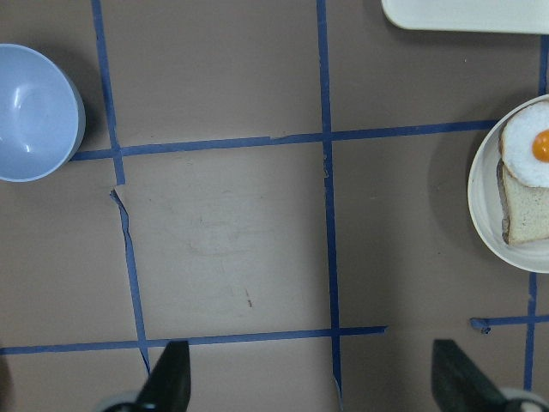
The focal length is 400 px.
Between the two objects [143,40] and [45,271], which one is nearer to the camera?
[143,40]

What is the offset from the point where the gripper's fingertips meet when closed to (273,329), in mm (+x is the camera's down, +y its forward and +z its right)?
(94, 335, -17)

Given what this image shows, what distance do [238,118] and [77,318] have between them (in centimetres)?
31.7

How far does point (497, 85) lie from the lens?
44.0cm

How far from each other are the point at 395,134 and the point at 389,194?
69 mm

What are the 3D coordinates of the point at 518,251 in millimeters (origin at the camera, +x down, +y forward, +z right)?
(50, 459, 279)

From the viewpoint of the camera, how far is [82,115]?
1.412 ft

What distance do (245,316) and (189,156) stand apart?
206 millimetres

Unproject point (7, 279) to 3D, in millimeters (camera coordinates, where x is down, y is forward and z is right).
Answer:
(88, 486, -330)

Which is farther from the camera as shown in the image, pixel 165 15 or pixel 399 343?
pixel 399 343

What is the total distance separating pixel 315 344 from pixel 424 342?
0.135 metres

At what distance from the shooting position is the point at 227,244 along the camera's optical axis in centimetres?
47.6

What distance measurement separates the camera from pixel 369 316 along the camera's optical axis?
1.609 ft

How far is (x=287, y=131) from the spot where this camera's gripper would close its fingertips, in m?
0.326

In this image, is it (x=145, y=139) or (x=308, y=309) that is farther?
(x=308, y=309)

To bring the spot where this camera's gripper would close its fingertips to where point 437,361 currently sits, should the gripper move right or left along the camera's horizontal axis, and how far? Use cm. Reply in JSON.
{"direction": "right", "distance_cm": 4.4}

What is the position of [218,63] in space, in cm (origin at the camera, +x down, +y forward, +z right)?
(-16.0, 44.0, -6.5)

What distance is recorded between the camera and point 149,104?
0.449 metres

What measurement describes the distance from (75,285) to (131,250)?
8.4cm

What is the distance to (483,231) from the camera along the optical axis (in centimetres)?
44.6

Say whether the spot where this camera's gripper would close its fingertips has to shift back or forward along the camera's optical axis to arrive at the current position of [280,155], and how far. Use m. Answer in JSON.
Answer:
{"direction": "forward", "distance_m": 0.297}

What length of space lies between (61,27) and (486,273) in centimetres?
56.4

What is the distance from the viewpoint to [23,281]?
1.596 ft

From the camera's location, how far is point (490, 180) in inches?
17.65

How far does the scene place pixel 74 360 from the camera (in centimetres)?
50.5
